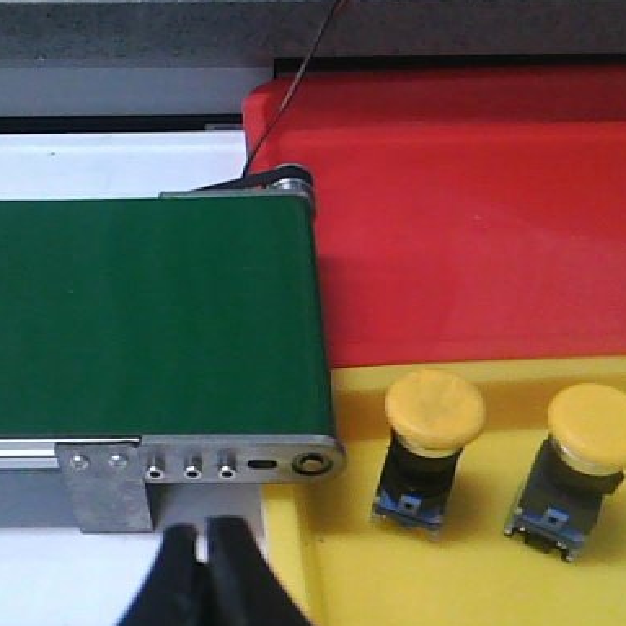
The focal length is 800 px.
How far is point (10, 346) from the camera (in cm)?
34.8
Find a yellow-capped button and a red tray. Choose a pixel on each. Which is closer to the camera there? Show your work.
Yellow-capped button: at (434, 408), depth ~ 30.9 cm
Red tray: at (514, 212), depth ~ 49.8 cm
Compare the depths: 30.9 < 49.8
Closer to the camera: yellow-capped button
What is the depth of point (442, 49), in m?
0.511
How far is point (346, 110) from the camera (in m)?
0.549
